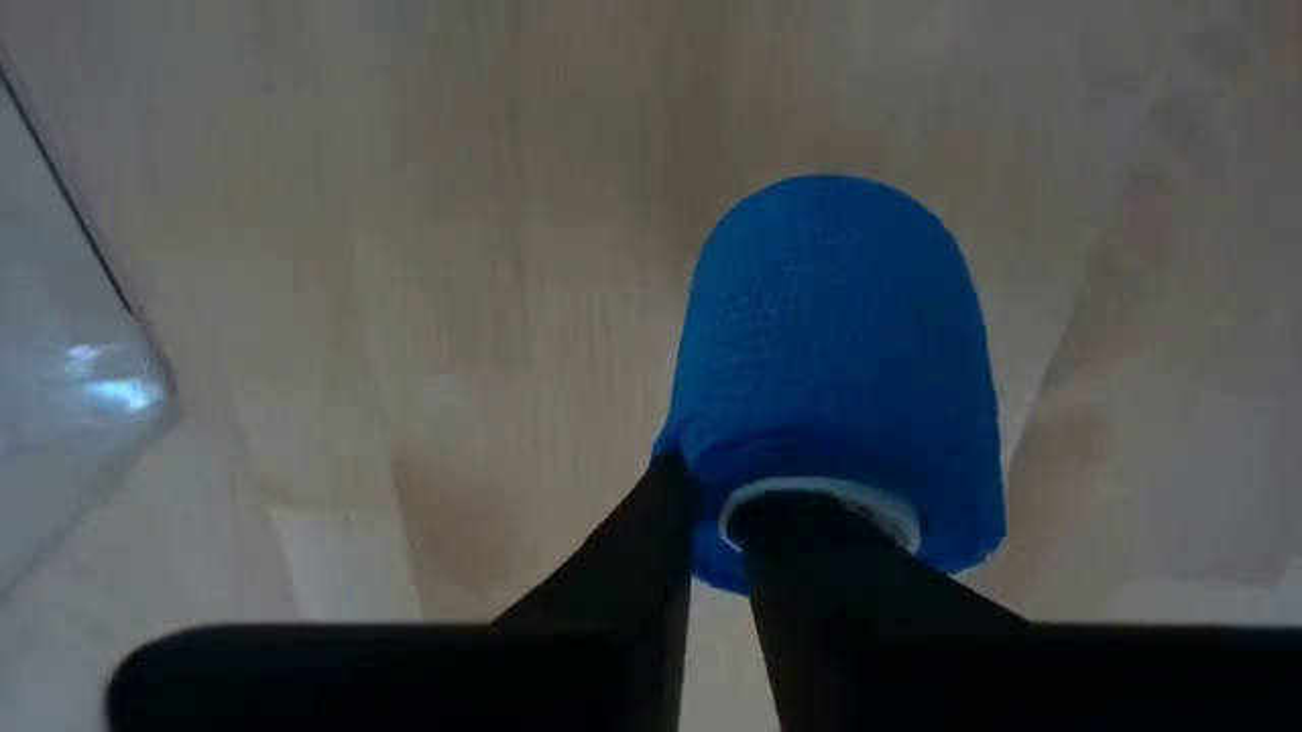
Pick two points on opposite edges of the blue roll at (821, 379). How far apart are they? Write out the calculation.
Physical size: about 4.8 cm
Endpoints: (673, 395), (986, 362)
Size in pixels = sqrt((986 - 673)^2 + (395 - 362)^2) = 315 px
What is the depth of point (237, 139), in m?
0.15
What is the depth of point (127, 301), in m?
0.17
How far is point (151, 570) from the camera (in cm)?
22.5
